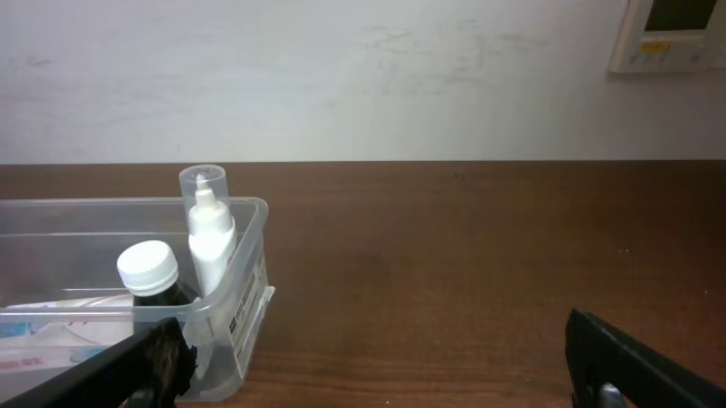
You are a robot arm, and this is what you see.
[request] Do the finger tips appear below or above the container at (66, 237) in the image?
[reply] below
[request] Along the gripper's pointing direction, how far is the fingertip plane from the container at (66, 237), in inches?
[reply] 8.7
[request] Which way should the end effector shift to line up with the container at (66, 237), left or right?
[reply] left
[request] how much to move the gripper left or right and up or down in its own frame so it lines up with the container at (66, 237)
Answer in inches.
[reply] 10.8 to the left / 3.9 down
